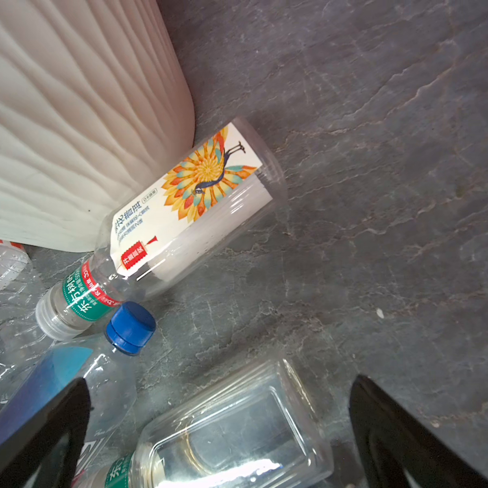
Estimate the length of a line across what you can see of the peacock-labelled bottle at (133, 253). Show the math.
True size: about 20.3 cm
Edges: (39, 324), (271, 151)
Size in pixels = sqrt((271 - 39)^2 + (324 - 151)^2) = 289 px
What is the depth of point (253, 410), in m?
0.143
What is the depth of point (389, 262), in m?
0.193
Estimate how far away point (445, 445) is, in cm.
6.3
